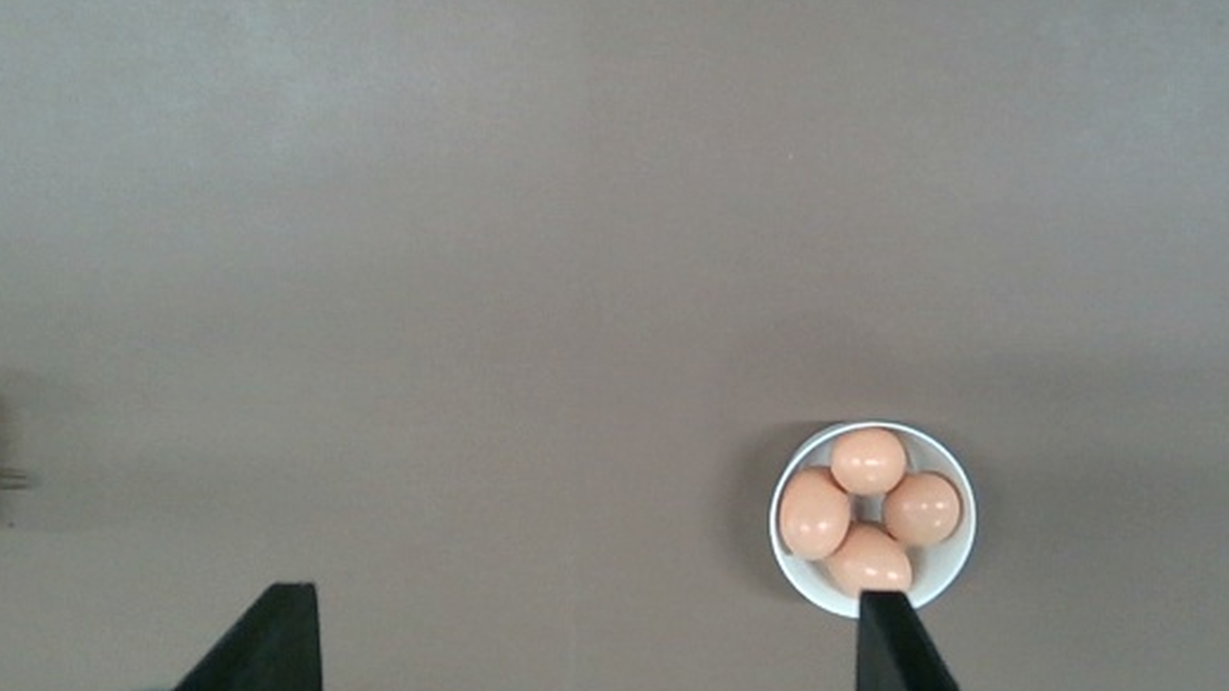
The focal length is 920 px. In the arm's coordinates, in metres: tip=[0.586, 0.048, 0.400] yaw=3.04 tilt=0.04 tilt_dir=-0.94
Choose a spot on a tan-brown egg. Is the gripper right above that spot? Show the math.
Tan-brown egg: at (870, 562)
Spot straight below the gripper: (650, 316)
Offset right in the picture ≈ 0.127 m
Offset up in the picture ≈ -0.137 m
Picture right, in the arm's axes = (cos(yaw), sin(yaw)) = (cos(3.04), sin(3.04)) = (-0.995, 0.101)
Picture up, in the arm's axes = (-sin(yaw), cos(yaw)) = (-0.101, -0.995)
Move = offset right * picture right + offset up * picture up = 0.127 * (-0.995, 0.101) + (-0.137) * (-0.101, -0.995) = (-0.113, 0.149) m
Target = tip + move = (0.586, 0.048) + (-0.113, 0.149) = (0.473, 0.197) m
Distance to move = sqrt((-0.113)^2 + 0.149^2) = 0.187 m
Lined up (within 0.02 m)? 0.187 >= 0.02, so no
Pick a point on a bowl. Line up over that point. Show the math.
Bowl: at (938, 566)
Spot straight below the gripper: (650, 316)
Offset right in the picture ≈ 0.171 m
Offset up in the picture ≈ -0.145 m
Picture right, in the arm's axes = (cos(yaw), sin(yaw)) = (cos(3.04), sin(3.04)) = (-0.995, 0.101)
Picture up, in the arm's axes = (-sin(yaw), cos(yaw)) = (-0.101, -0.995)
Move = offset right * picture right + offset up * picture up = 0.171 * (-0.995, 0.101) + (-0.145) * (-0.101, -0.995) = (-0.156, 0.162) m
Target = tip + move = (0.586, 0.048) + (-0.156, 0.162) = (0.430, 0.210) m
Distance to move = sqrt((-0.156)^2 + 0.162^2) = 0.225 m
Lined up already (within 0.02 m)? 0.225 >= 0.02, so no
